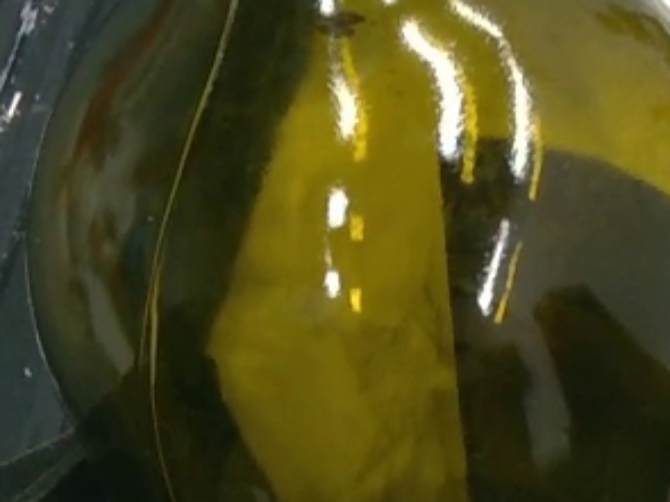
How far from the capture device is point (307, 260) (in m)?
0.074

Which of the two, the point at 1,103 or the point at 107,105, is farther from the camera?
the point at 1,103

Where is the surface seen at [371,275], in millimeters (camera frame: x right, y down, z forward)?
(3, 2, 73)

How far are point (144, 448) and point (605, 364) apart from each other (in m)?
0.043

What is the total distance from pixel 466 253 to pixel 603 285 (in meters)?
0.013

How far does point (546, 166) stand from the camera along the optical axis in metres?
0.073

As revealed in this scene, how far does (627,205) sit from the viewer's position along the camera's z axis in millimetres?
76

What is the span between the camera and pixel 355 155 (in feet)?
0.240

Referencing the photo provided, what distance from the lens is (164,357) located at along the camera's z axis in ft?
0.262

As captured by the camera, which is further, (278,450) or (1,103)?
(1,103)

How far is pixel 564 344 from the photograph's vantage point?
7.4 centimetres

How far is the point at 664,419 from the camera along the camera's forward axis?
3.14 inches

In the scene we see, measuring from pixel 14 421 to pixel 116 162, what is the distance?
0.218 m

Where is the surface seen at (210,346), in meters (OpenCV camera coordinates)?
(-0.010, 0.008, 0.078)

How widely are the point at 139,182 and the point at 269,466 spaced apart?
2.7cm

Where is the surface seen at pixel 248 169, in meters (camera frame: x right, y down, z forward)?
(-0.007, -0.007, 0.076)

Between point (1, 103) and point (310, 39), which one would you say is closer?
point (310, 39)

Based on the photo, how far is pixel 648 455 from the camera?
3.15 inches

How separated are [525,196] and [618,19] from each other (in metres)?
0.021

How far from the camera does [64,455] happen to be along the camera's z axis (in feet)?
0.333

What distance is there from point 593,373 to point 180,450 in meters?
0.037
